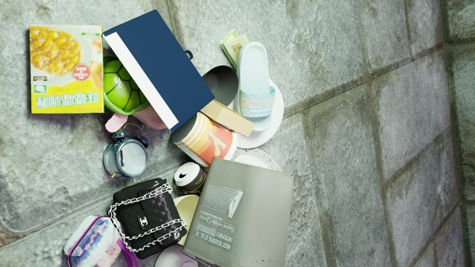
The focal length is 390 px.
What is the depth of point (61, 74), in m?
0.726
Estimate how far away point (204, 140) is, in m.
0.891
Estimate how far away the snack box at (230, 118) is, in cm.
97.4
